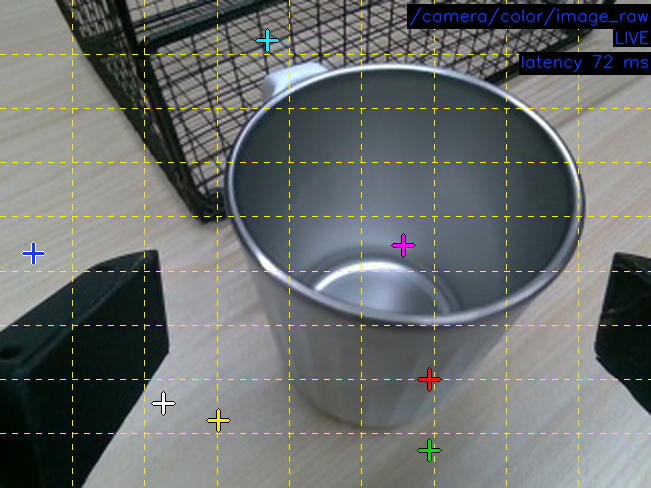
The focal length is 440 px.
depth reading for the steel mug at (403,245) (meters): 0.188
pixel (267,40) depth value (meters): 0.324
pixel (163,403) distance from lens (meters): 0.176
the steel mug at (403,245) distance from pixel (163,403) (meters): 0.116
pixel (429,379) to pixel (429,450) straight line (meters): 0.059
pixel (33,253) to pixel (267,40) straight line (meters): 0.211
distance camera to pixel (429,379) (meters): 0.120
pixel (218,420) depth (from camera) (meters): 0.172
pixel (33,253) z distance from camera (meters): 0.220
